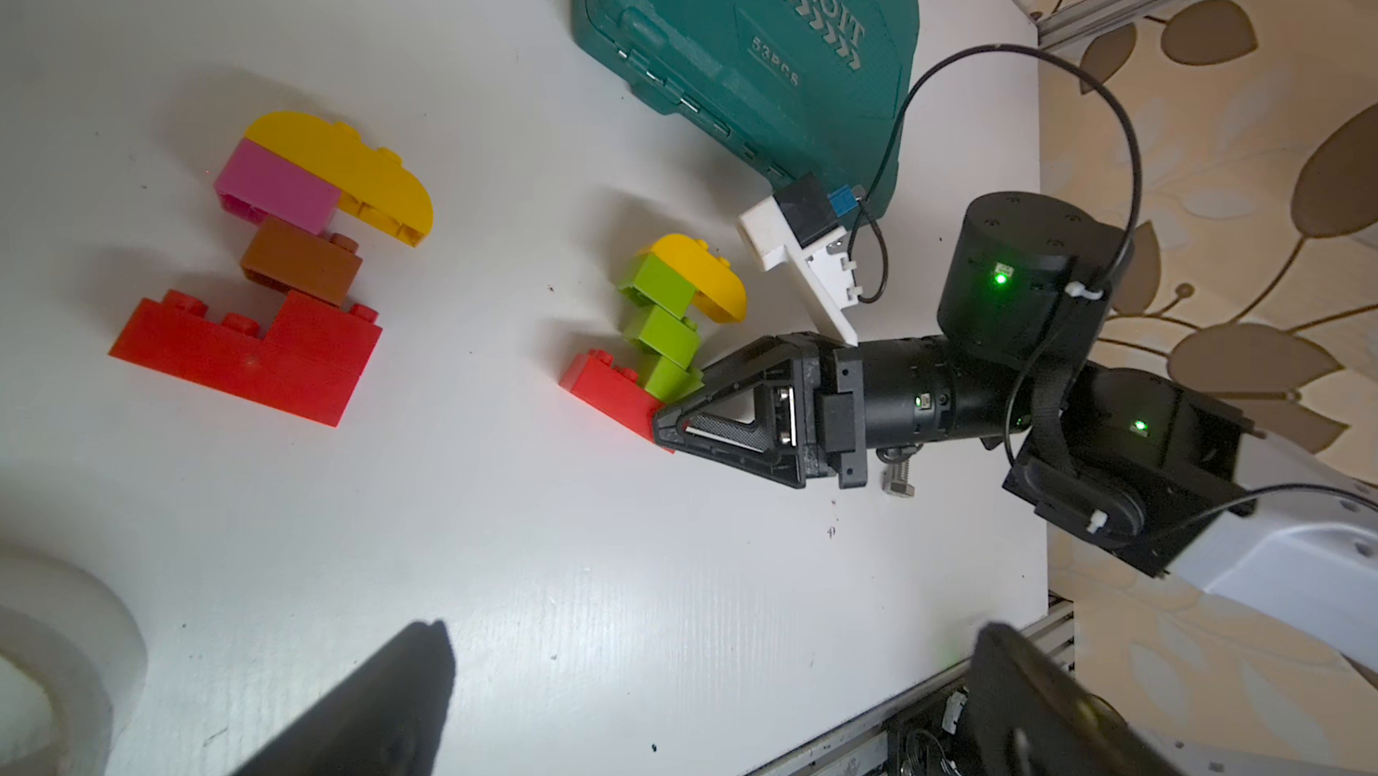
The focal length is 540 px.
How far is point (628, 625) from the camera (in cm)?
29.8
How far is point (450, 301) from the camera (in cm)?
25.0
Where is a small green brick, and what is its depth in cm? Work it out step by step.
Position in the image: (651, 286)
Endpoints: (629, 270), (690, 304)
Span in the image = √((690 - 629)² + (304 - 270)²) = 70 px
Real span ≈ 3.6 cm
Distance = focal length · real span / span in the image = 540 · 3.6 / 70 = 27.8 cm
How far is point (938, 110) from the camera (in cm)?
53.7
